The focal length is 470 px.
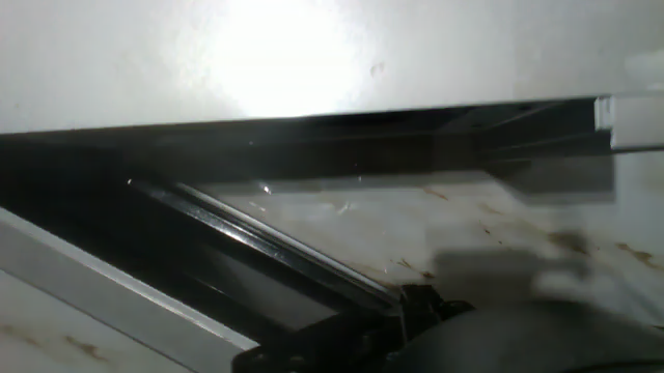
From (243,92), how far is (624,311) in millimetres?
460

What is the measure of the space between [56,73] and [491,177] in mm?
392

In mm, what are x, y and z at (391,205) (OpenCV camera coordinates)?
(55, 18, 488)

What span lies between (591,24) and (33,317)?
0.58 m

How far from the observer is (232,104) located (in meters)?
0.22

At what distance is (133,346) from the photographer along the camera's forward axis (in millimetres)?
510

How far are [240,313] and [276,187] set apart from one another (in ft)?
0.84

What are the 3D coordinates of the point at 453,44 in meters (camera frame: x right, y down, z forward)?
(0.053, -0.066, 0.216)

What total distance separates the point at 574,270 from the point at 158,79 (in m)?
0.44

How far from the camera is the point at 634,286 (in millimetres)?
482

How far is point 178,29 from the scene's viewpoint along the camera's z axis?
0.22 meters

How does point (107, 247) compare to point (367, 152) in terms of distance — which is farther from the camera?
point (367, 152)

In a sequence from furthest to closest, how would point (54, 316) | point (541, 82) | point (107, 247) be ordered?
point (54, 316), point (107, 247), point (541, 82)

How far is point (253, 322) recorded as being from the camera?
0.804ft

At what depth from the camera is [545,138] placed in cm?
28.4

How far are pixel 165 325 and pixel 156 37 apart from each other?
0.14m

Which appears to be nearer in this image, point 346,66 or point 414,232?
point 346,66

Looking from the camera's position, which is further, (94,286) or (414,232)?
(414,232)

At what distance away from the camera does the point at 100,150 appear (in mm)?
436

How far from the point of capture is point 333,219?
49.2 cm

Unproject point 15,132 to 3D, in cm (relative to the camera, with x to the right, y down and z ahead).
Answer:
(-15.6, -2.7, 22.7)

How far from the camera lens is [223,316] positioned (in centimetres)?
23.3

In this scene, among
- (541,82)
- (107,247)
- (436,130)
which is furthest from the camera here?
(436,130)
